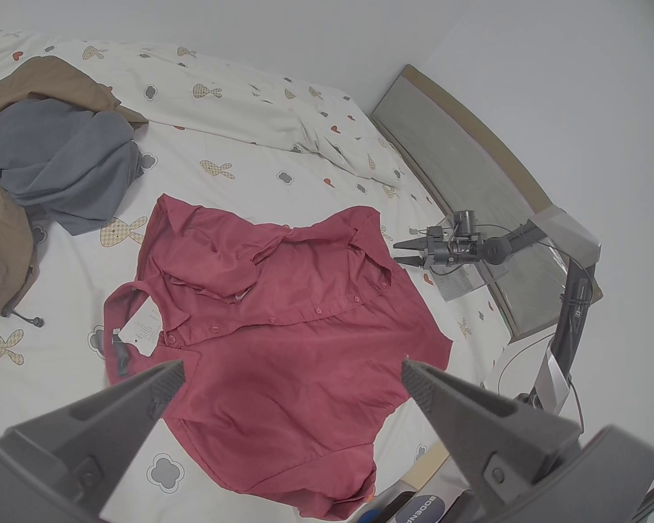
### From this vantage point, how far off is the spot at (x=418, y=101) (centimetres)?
107.8cm

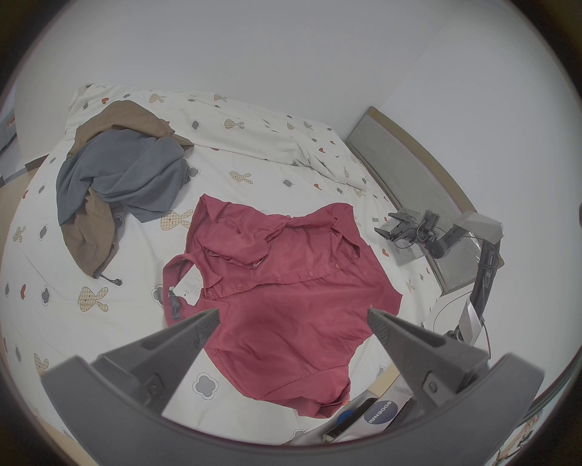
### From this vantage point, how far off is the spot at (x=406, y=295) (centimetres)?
52.7cm

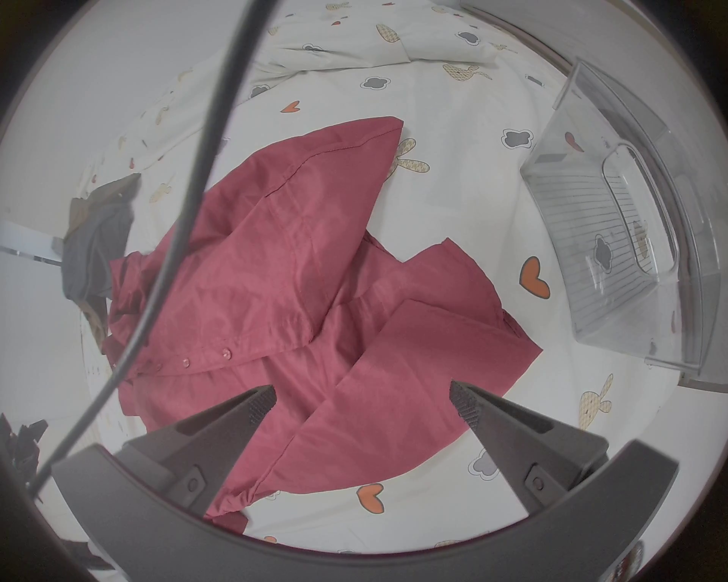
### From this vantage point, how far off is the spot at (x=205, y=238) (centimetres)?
18.6cm

